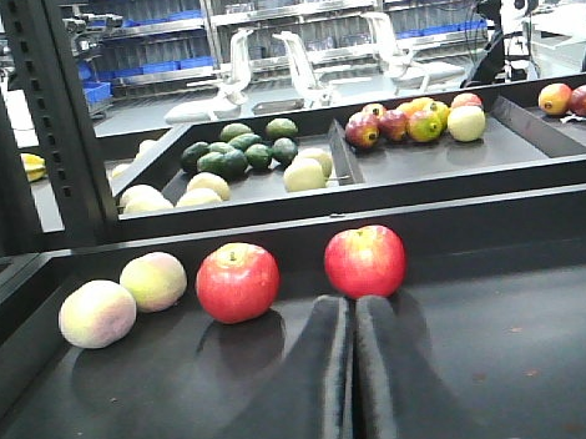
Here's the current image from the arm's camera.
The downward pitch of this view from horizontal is 21°.
